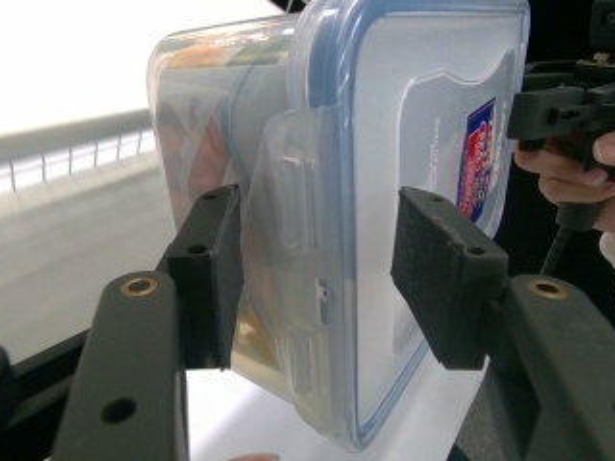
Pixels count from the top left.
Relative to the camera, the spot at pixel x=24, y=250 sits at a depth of 32 cm.
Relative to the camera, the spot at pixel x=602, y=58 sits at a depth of 27 cm.
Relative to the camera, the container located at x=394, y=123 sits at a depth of 13 cm.
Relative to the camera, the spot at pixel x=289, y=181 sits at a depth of 11 cm.
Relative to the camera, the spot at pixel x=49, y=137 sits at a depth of 40 cm.
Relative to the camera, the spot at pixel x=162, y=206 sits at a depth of 41 cm.
